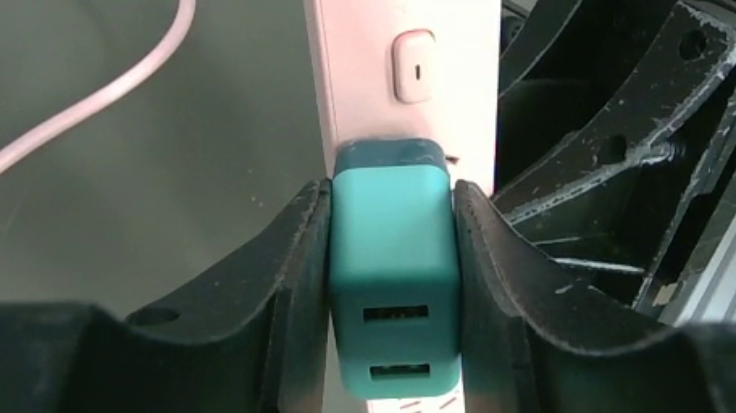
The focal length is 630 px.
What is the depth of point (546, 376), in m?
0.059
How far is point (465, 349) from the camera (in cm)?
12.8
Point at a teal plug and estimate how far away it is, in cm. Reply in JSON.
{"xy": [393, 287], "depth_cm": 12.0}
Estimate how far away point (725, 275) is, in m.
0.564
